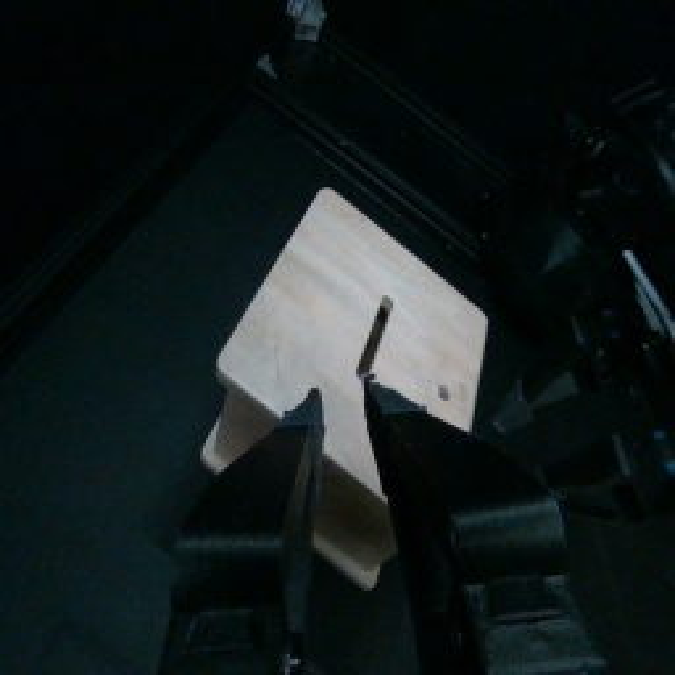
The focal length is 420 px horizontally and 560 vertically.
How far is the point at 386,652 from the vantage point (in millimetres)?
305

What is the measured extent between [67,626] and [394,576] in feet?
0.737

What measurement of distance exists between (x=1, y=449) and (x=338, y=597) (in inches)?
9.53

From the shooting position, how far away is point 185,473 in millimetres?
303

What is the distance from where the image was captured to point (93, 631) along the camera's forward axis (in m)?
0.246

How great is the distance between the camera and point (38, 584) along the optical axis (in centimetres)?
24.6

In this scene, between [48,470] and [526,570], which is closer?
[526,570]

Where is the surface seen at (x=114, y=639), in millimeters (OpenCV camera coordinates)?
(-136, 136, 248)

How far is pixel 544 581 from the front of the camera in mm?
71

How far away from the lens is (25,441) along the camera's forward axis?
0.897 ft

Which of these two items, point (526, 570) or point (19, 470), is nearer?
point (526, 570)

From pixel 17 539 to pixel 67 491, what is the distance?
3.1cm

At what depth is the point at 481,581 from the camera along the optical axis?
0.232 feet

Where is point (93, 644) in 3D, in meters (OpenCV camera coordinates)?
(-0.146, 0.136, 0.243)

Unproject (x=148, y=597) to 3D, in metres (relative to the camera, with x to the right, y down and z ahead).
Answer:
(-0.122, 0.124, 0.263)

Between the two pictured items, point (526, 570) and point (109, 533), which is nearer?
point (526, 570)

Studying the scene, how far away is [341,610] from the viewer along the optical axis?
30.6 cm

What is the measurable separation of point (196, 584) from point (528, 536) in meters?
0.057

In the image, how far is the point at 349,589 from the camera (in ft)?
1.034

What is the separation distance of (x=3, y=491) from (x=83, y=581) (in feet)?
0.218

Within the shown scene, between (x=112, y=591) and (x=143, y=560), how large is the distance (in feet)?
0.071
